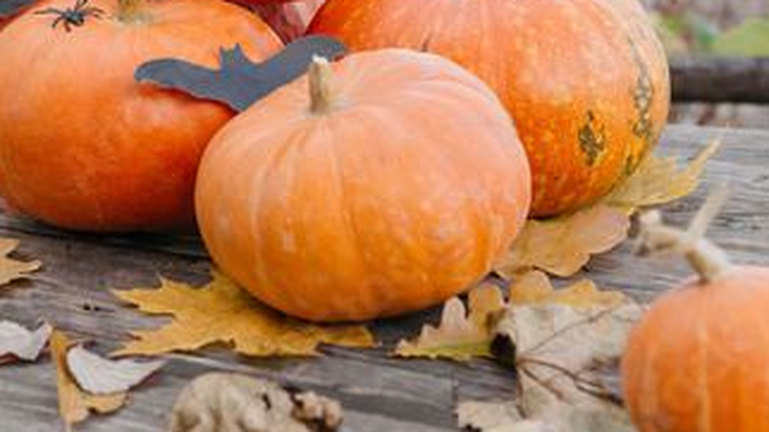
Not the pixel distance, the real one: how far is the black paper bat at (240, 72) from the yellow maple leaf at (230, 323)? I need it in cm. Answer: 17.2 centimeters
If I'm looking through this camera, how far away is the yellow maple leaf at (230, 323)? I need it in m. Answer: 0.931 meters
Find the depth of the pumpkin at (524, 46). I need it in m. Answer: 1.058 meters
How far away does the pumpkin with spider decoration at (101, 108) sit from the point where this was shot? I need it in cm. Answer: 101.4 centimeters
